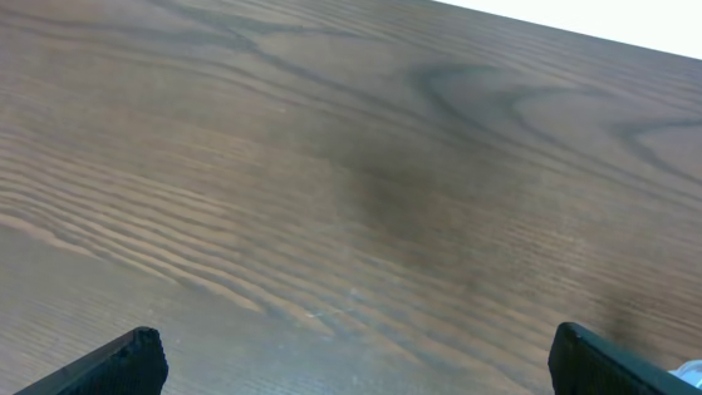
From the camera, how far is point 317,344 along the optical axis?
0.324m

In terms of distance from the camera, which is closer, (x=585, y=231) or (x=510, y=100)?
(x=585, y=231)

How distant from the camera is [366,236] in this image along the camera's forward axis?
1.156 ft

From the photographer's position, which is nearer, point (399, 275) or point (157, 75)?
point (399, 275)

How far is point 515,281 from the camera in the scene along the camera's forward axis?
33.8 cm

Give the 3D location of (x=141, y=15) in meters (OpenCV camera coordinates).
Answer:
(-0.226, -0.196, 0.437)

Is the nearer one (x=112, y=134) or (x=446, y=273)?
(x=446, y=273)

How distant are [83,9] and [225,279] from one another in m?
0.347

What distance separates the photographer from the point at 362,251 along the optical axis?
1.142 ft

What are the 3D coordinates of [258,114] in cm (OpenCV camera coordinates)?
(-9.0, -8.0, 39.4)

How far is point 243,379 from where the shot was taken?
1.039ft

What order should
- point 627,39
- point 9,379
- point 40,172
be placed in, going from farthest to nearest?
point 627,39 > point 40,172 > point 9,379

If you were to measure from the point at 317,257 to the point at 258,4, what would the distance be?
11.17 inches

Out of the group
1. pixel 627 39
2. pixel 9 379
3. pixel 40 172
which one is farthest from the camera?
pixel 627 39

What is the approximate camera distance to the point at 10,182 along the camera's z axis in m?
0.376

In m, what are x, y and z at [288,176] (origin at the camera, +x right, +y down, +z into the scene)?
(-0.057, -0.019, 0.372)

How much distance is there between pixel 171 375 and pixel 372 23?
37.9cm

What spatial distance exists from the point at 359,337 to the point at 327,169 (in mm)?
149

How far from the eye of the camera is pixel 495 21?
42.4 cm

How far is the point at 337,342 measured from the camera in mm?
324

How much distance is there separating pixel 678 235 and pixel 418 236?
0.223m

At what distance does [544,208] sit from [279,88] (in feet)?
0.890

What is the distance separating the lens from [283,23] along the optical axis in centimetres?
42.9
